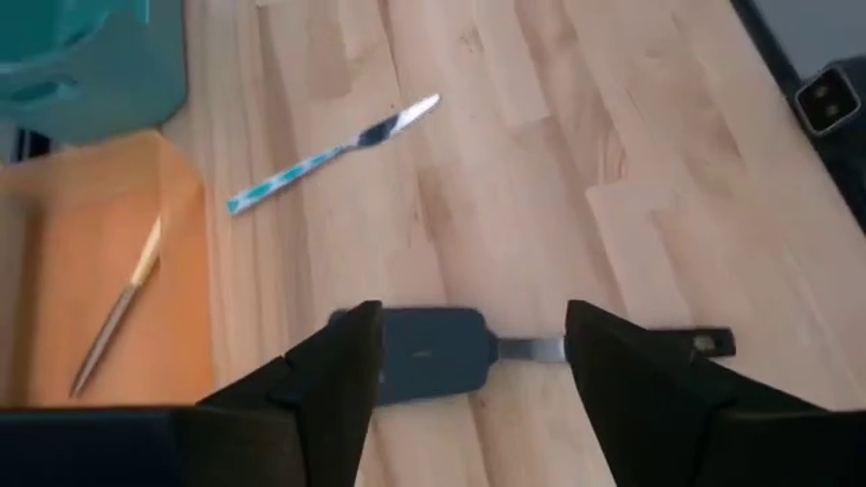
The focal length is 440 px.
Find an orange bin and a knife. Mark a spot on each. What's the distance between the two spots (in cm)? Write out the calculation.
Orange bin: pixel (95, 194), depth ≈ 43.5 cm
Knife: pixel (389, 127), depth ≈ 42.5 cm
Offset across the image ≈ 30.3 cm
Depth offset = 43.5 − 42.5 = 1.0 cm
Distance = √(offset across the image² + depth offset²) = √(30.3² + 1.0²) = 30.3 cm
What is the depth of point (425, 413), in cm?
34.2
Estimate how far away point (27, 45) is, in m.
0.472
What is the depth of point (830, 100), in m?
0.343
